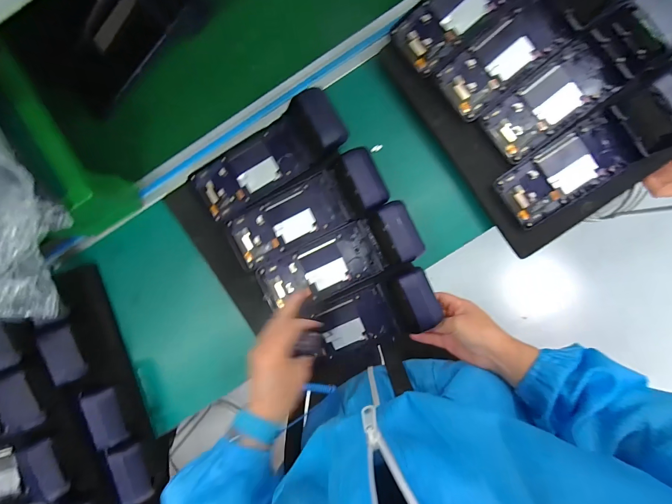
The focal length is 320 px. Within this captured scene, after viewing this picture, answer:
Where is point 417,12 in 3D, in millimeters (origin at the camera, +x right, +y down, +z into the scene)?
(107, -314, 414)

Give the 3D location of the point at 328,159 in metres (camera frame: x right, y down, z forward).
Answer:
(-0.010, -0.125, 0.429)

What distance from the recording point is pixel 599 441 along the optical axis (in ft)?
0.952

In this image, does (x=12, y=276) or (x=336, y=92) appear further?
(x=336, y=92)

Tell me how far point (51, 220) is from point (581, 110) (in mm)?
647

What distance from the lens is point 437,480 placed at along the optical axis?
0.553ft

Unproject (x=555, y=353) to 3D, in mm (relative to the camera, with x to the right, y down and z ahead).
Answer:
(241, 111, 348)

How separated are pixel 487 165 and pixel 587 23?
195 millimetres

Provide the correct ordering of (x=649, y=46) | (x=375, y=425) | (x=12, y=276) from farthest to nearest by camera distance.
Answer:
(x=649, y=46), (x=12, y=276), (x=375, y=425)

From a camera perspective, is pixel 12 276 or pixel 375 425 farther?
pixel 12 276

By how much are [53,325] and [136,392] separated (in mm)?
145

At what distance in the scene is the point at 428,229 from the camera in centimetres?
47.6

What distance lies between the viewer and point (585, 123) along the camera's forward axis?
40.6cm

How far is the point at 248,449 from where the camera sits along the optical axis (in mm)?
325

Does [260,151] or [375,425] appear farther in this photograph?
[260,151]

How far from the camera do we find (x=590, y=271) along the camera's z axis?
1.663 metres

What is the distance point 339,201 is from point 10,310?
37.7cm

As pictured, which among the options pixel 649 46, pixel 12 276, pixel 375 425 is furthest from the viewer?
pixel 649 46

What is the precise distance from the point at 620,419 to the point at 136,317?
59.4 centimetres

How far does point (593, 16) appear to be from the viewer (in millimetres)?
382

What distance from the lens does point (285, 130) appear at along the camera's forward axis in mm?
434

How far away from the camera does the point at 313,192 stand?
0.443m

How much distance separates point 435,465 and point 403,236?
0.263 m
